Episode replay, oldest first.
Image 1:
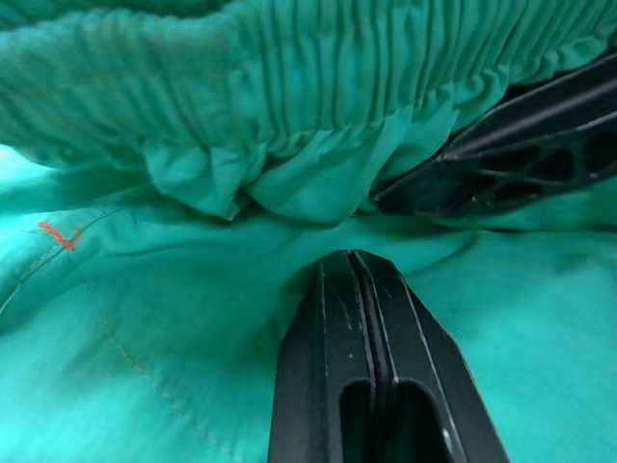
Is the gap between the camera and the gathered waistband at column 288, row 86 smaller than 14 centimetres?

yes

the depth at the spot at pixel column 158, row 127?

6.4 centimetres

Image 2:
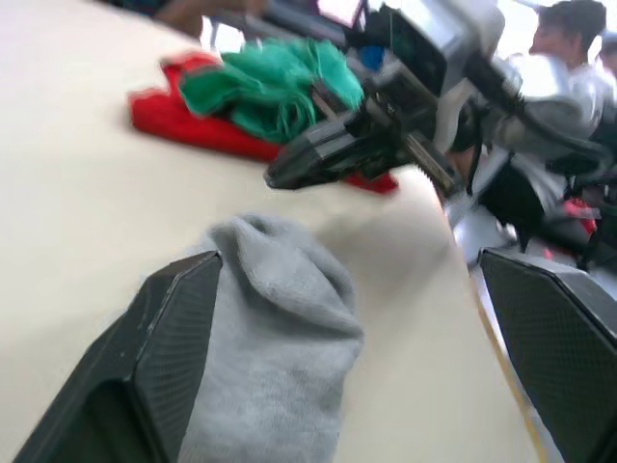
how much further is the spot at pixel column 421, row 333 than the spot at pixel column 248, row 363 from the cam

10.0 centimetres

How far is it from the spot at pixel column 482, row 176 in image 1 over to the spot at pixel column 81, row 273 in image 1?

9.4 centimetres

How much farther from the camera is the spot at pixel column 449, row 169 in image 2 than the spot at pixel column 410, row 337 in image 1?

14.3 centimetres

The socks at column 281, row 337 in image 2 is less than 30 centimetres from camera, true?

yes

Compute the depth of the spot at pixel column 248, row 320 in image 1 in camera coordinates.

8.6 centimetres

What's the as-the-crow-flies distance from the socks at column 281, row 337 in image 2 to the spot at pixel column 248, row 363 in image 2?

1.5 centimetres

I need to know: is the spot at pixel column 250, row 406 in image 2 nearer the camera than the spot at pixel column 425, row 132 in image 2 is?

yes

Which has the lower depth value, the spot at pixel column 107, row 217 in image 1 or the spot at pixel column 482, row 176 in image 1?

the spot at pixel column 482, row 176 in image 1

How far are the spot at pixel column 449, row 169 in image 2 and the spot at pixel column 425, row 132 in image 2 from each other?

2.5 centimetres

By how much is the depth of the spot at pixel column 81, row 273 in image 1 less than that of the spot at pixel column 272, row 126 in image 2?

24.2 centimetres

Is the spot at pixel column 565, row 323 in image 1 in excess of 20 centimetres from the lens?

no

